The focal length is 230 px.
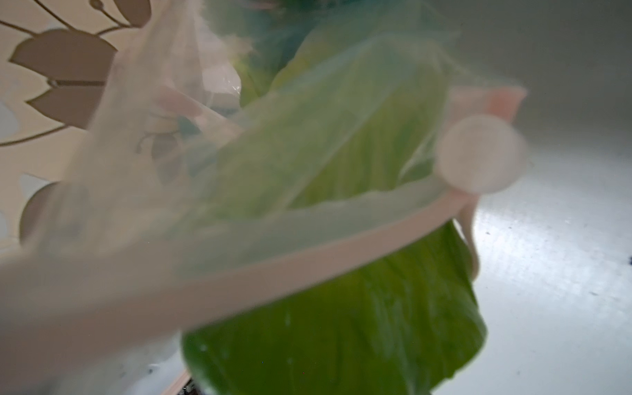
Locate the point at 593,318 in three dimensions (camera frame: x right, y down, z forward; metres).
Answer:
(0.153, 0.062, 0.127)

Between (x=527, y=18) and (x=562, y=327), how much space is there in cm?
16.5

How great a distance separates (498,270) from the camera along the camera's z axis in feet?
0.510

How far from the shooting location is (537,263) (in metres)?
0.139

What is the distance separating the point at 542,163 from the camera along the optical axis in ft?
0.411

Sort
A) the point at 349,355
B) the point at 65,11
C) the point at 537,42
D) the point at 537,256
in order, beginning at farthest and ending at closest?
the point at 65,11 > the point at 537,256 > the point at 537,42 > the point at 349,355

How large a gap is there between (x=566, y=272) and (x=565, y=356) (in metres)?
0.052

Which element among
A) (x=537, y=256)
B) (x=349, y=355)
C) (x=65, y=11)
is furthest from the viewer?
(x=65, y=11)

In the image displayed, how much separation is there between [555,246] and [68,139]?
2.188 ft

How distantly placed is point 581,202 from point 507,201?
0.031 metres

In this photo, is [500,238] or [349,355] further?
[500,238]

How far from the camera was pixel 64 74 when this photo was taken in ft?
1.303

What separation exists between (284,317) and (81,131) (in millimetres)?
574

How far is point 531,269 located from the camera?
0.466ft

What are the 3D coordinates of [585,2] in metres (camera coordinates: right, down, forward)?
(0.122, -0.083, 0.100)

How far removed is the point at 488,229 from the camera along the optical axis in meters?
0.153

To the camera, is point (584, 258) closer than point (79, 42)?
Yes

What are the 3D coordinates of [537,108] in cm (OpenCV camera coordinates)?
(11.9, -4.4, 12.1)

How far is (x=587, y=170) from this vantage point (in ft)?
0.373

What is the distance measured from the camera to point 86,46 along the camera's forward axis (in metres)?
0.403

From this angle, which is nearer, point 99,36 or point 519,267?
point 519,267

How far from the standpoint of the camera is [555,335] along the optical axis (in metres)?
0.142

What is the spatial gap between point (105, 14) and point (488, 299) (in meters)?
0.661
